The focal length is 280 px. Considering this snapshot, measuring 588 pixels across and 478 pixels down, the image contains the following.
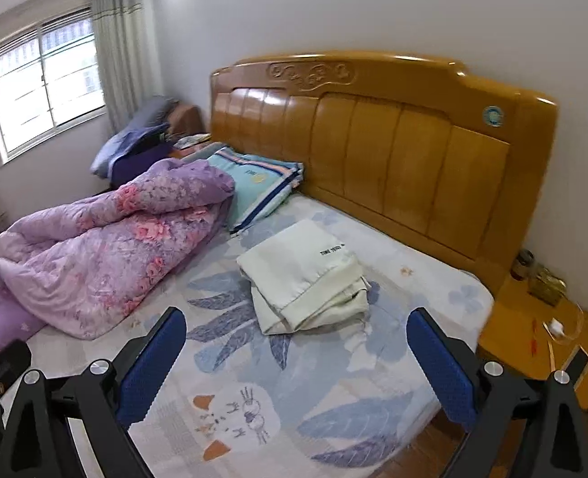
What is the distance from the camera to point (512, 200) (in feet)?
1.838

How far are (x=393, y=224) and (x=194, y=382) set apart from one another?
767 millimetres

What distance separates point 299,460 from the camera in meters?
0.423

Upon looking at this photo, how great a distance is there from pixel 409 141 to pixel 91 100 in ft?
10.880

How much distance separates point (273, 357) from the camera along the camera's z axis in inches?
24.79

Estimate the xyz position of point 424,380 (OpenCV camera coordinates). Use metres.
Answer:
(0.294, 0.322, 0.525)

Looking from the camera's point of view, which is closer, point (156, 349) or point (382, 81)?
point (156, 349)

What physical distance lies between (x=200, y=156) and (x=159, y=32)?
2057 millimetres

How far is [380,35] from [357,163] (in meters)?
0.483

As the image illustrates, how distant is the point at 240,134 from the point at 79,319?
1194 mm

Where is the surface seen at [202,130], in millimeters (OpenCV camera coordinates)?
(-791, -929, 2177)

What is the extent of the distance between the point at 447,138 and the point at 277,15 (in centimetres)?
100.6

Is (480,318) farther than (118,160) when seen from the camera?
No

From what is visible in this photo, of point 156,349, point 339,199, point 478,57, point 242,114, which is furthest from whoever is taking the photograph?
point 242,114

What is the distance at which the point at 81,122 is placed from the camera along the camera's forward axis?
2.189 meters

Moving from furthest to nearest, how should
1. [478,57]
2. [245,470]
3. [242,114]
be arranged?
[242,114] → [478,57] → [245,470]

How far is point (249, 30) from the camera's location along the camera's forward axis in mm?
1203

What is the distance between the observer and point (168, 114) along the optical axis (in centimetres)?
219.3

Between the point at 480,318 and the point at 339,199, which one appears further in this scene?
the point at 339,199

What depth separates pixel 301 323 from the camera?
65.2 cm

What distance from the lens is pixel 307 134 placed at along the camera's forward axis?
105.6 cm

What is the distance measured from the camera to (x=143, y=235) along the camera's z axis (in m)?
0.820

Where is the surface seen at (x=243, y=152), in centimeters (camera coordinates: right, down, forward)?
(-27.7, -47.1, 146.6)
